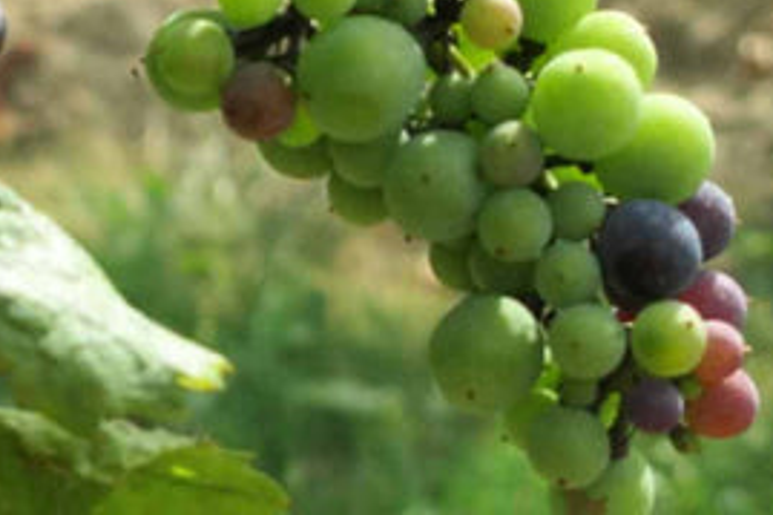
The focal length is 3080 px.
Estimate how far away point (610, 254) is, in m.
0.441
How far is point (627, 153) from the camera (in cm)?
45.3
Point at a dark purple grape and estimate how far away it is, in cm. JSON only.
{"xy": [647, 251], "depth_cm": 43.7}
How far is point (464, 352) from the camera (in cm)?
43.6
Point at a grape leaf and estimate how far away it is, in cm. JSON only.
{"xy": [7, 283], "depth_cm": 39.7}
